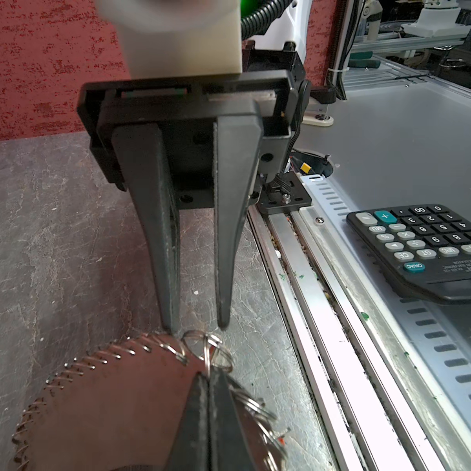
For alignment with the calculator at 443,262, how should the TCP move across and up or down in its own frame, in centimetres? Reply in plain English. It's 21.5 cm right and 4.1 cm down.
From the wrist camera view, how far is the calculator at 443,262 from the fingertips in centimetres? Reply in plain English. It measures 25.9 cm.
